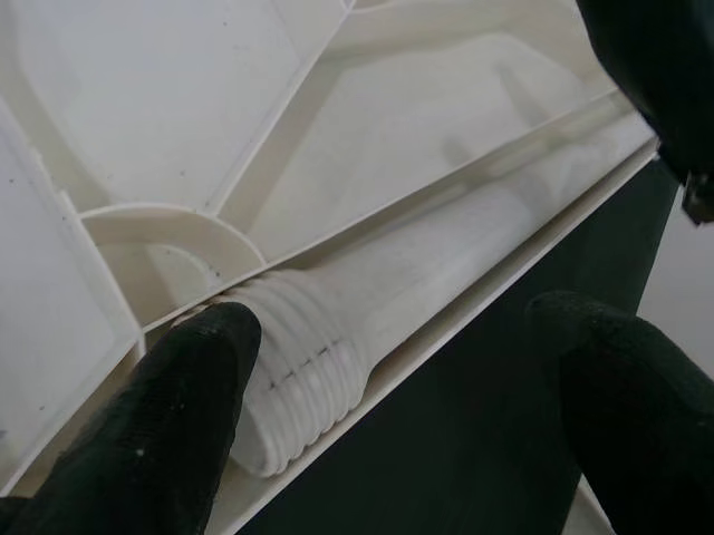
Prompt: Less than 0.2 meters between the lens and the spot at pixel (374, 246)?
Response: yes

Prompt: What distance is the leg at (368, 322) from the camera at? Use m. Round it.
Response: 0.13 meters

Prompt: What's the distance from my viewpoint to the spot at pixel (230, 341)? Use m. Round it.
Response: 0.08 meters

